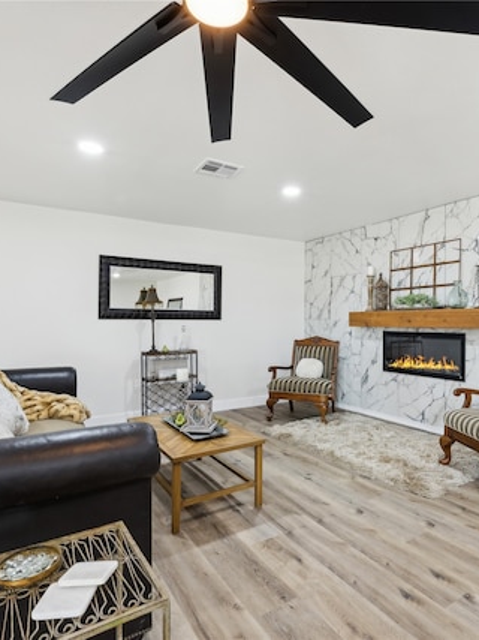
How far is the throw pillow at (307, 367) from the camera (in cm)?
503.9
